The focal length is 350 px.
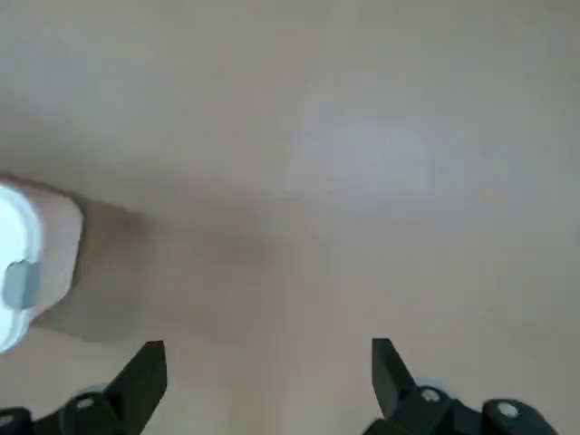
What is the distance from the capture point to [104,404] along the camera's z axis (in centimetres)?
9.7

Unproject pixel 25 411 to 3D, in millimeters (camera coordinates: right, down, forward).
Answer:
(-75, 55, 99)

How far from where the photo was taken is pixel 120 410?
0.349ft

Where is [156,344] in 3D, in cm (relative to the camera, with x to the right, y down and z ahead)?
(-5.3, 5.0, 13.7)

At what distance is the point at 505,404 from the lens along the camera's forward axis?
0.300 feet

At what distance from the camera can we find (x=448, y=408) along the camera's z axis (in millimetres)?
93

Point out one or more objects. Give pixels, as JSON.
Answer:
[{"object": "box", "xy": [37, 264]}]

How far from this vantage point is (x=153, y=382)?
0.129m

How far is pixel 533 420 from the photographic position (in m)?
0.085

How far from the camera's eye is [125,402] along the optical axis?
10.9 cm

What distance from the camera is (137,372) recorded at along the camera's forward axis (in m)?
0.118
